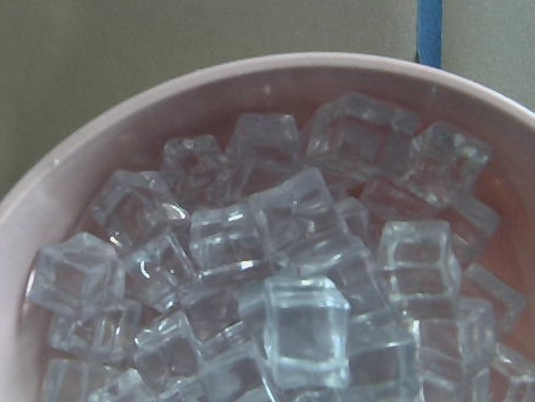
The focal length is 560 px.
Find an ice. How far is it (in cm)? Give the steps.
Pixel: (77, 276)
Endpoints: (35, 261), (123, 291)
Apparent span = sqrt((123 - 35)**2 + (291 - 261)**2) = 93 px
Physical span ~ 3.0 cm
Depth = focal length * physical span / apparent span = 560 * 3.0 / 93 = 18.1 cm
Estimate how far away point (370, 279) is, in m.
0.171
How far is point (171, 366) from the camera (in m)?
0.187
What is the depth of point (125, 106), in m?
0.134
